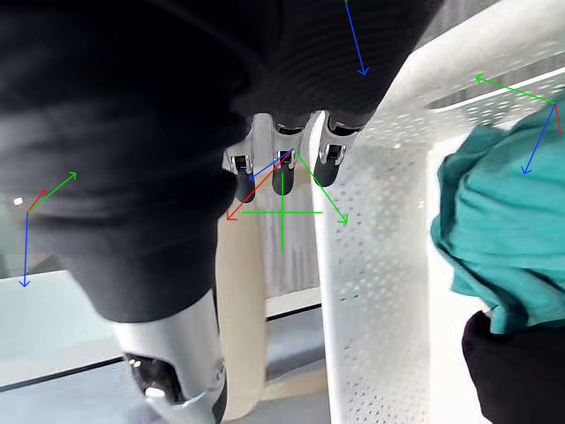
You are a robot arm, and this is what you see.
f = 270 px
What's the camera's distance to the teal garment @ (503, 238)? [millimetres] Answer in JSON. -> {"answer_mm": 209}
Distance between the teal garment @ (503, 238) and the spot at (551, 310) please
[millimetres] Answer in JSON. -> {"answer_mm": 57}
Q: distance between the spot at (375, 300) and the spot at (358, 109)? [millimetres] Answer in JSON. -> {"answer_mm": 255}
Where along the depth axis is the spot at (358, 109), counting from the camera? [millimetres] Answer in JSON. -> {"answer_mm": 82}
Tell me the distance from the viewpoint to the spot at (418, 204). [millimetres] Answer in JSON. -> {"answer_mm": 298}
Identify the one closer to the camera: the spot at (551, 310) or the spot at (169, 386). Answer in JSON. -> {"answer": "spot at (169, 386)"}
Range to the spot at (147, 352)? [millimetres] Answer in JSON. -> {"answer_mm": 63}
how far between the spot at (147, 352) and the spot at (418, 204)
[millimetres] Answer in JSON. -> {"answer_mm": 307}
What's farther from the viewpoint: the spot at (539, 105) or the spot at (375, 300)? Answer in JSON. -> {"answer": "spot at (375, 300)"}
